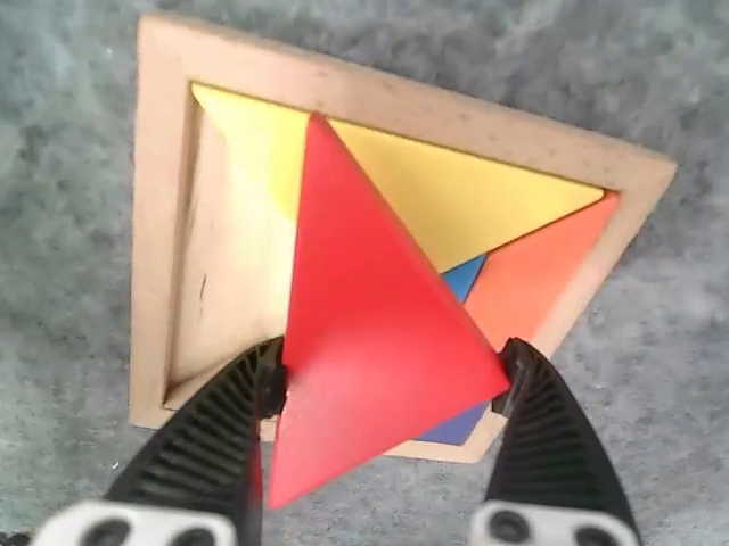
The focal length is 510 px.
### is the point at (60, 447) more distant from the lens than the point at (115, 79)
yes

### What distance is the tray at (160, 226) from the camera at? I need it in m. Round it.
0.12 m

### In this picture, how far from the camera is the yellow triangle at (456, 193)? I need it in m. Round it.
0.12 m

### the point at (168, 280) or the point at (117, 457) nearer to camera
the point at (168, 280)

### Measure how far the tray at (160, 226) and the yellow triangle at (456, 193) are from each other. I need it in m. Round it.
0.07 m

